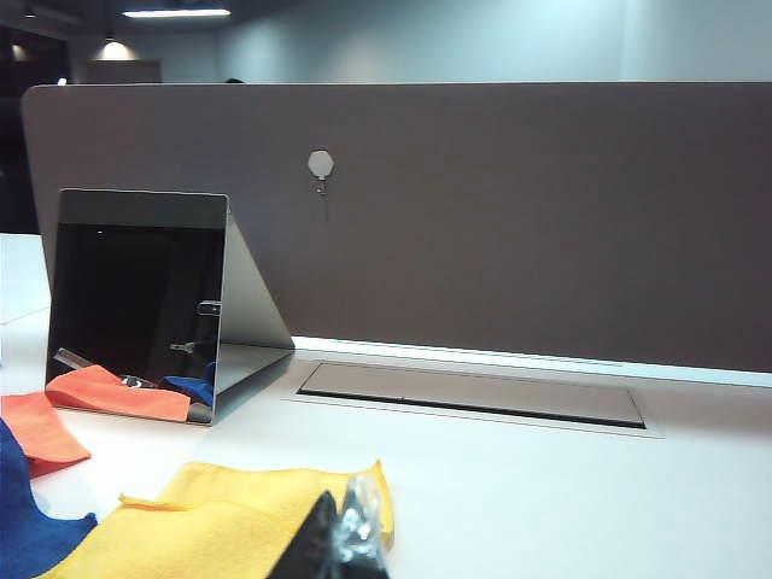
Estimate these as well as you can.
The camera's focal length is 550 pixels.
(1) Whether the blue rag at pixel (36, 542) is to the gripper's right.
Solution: no
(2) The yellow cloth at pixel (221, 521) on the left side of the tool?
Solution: yes
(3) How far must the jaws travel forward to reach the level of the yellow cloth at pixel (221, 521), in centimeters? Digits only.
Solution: 17
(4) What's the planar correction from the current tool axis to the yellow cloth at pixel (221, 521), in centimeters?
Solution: left by 11, down by 24
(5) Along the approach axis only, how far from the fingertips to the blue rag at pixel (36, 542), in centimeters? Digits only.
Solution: 16
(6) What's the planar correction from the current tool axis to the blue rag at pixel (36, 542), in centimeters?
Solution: left by 24, down by 26
